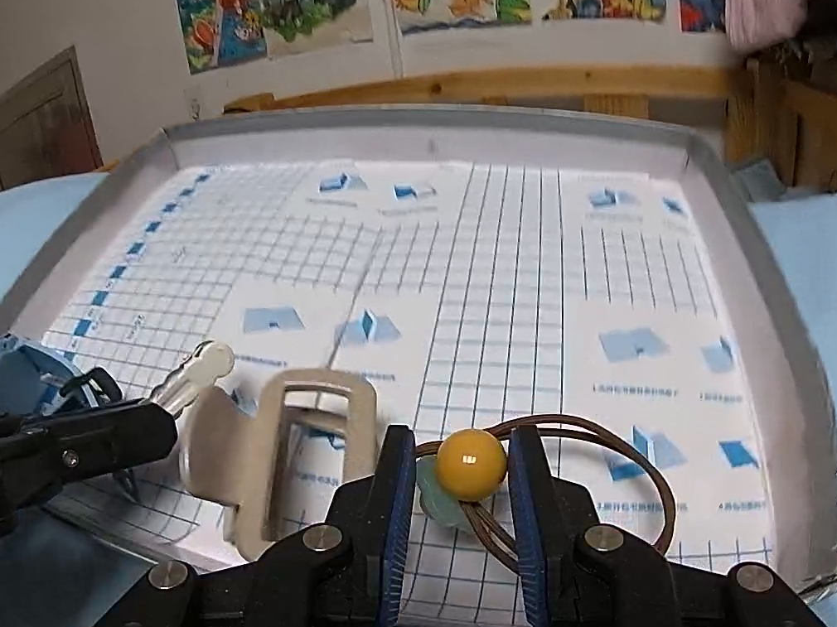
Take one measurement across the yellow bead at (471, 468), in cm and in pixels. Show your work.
Real size ≈ 1.8 cm
Edges: (471, 429), (471, 501)
Size in pixels = 501 - 429 = 72 px
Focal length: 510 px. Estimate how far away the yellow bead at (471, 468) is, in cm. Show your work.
Distance = focal length · real size / size in pixels = 510 · 1.8 / 72 = 12.8 cm
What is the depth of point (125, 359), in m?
0.194
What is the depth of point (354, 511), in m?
0.088
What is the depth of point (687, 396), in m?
0.169
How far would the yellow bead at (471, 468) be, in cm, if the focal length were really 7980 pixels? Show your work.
Distance = focal length · real size / size in pixels = 7980 · 1.8 / 72 = 199.5 cm
